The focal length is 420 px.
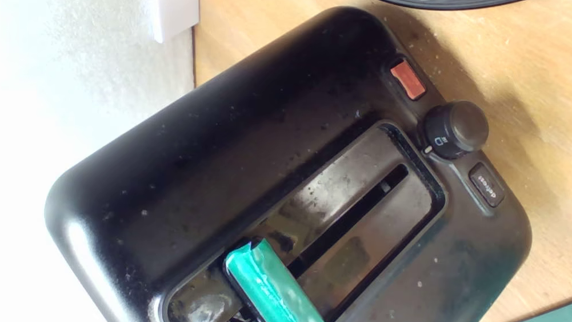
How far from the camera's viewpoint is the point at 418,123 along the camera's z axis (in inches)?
9.39

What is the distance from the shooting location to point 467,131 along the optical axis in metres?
0.221

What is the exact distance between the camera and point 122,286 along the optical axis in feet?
0.556

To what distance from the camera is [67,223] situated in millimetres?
173

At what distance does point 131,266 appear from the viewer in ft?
0.560

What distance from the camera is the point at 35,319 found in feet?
1.696

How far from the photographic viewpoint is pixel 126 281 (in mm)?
170

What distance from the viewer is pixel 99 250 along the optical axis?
6.70 inches

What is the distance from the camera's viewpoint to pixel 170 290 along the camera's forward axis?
17.0 centimetres
